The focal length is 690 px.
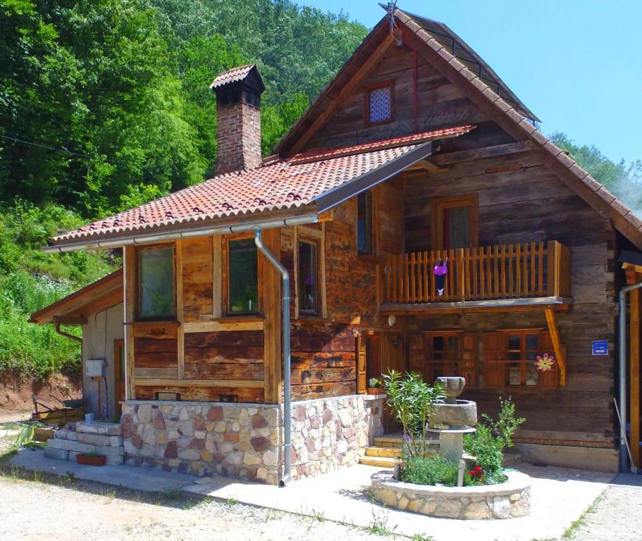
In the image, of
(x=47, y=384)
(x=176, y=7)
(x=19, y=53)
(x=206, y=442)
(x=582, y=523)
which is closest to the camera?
(x=582, y=523)

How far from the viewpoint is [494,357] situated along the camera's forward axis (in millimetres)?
12914

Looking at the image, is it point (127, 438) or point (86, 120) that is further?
point (86, 120)

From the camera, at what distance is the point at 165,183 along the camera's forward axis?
3209 cm

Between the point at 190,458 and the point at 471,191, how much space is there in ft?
23.2

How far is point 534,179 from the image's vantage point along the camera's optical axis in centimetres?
1262

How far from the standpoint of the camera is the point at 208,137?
37.3 metres

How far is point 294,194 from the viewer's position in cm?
979

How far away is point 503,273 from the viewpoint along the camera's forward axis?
11.6 metres

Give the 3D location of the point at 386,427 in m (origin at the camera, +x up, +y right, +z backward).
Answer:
(-2.96, 1.24, -13.08)

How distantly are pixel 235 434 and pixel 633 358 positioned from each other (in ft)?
22.1

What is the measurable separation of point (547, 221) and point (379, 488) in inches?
237

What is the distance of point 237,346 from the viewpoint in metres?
10.6

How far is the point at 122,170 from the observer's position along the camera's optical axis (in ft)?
95.6

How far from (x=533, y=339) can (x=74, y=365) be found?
11911 millimetres

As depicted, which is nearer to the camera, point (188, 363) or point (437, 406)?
point (437, 406)

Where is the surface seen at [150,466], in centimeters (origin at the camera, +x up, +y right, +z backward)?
(-320, -278, -1128)

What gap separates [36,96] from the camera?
25.3 metres

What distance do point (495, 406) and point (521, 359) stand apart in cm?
100

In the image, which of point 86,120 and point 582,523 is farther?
point 86,120

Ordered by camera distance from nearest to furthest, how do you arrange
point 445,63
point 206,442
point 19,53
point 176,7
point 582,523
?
point 582,523 → point 206,442 → point 445,63 → point 19,53 → point 176,7

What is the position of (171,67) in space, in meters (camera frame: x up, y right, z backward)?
(10.79, -7.95, -36.84)

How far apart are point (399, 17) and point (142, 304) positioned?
7635mm
